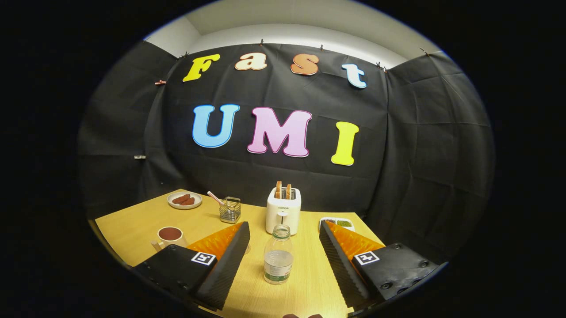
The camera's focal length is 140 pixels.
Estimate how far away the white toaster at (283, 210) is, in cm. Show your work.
Physical size ~ 11.6 cm
Edge pixels: (266, 209), (299, 212)
Size in pixels = sqrt((299 - 266)**2 + (212 - 209)**2) = 33 px
Distance from the camera = focal length * physical size / size in pixels = 140 * 11.6 / 33 = 49.2 cm
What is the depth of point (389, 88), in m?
0.79
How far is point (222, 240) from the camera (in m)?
0.10
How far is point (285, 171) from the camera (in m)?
0.82
